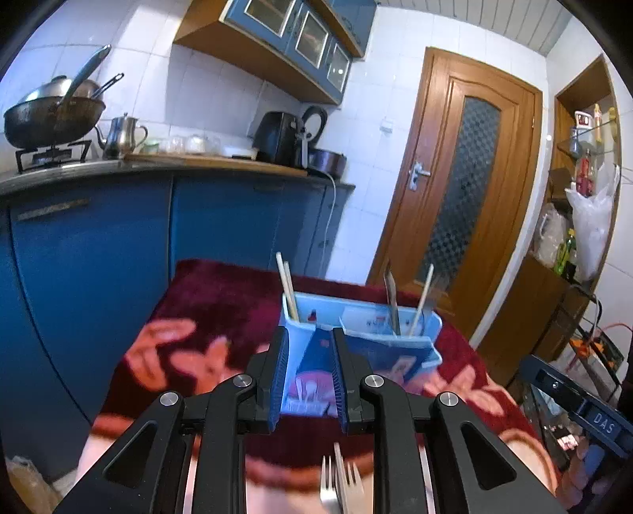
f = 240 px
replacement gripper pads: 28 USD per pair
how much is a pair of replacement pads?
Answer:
28 USD
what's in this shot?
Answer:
A kitchen seen from a gripper camera, with a cutlery holder on a cloth-covered table, blue cabinets along the left and a wooden door at the back.
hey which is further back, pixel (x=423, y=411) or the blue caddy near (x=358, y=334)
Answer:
The blue caddy near (x=358, y=334) is the more distant one.
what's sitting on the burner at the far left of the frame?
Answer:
It's a dark pan with a lid resting in it.
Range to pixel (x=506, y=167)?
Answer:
I'd say 1025 mm.
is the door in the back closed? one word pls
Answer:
Yes
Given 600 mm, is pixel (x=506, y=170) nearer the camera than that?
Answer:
No
